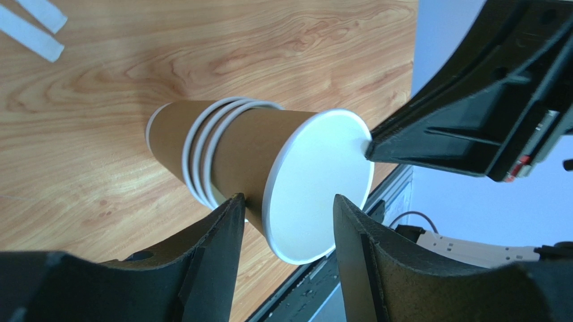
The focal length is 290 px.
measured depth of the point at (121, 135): 24.3 centimeters
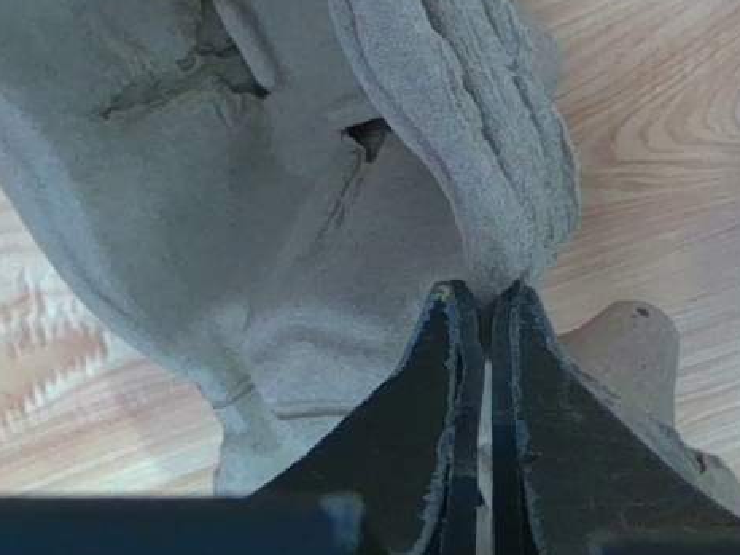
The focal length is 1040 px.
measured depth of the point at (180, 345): 17.5 centimeters
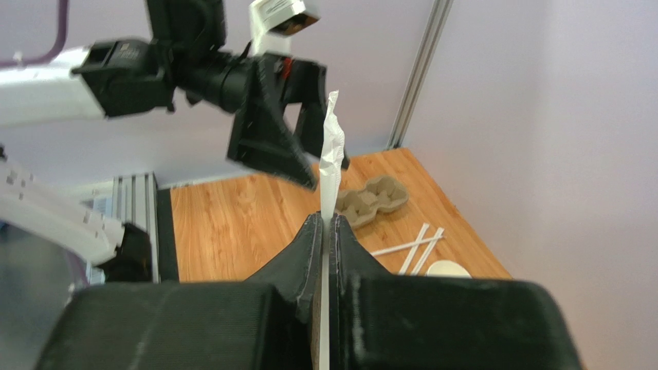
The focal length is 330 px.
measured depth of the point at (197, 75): 34.5 centimeters
